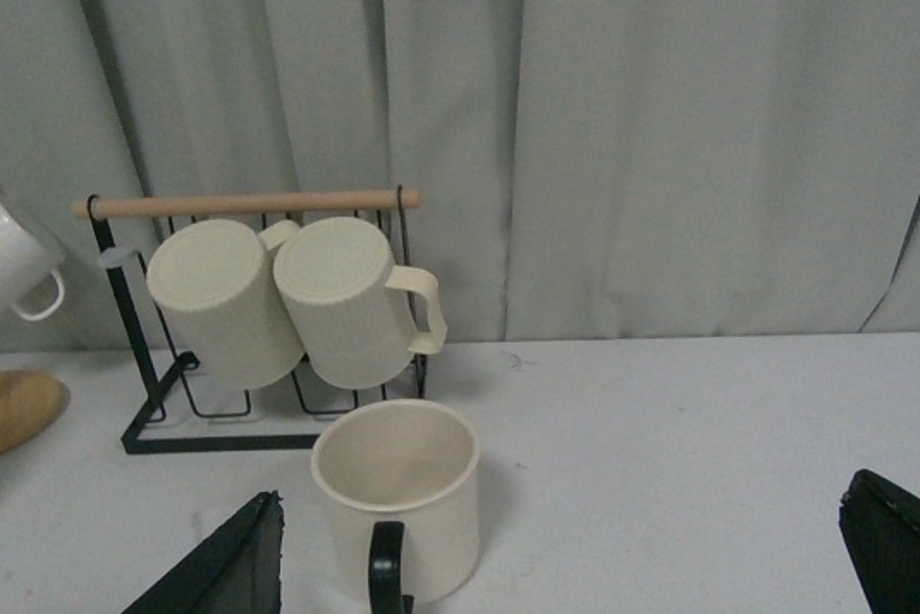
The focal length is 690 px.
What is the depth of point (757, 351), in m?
0.622
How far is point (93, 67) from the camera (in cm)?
49.1
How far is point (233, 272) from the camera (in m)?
0.425
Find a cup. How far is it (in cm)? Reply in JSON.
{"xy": [396, 463], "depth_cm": 44.7}
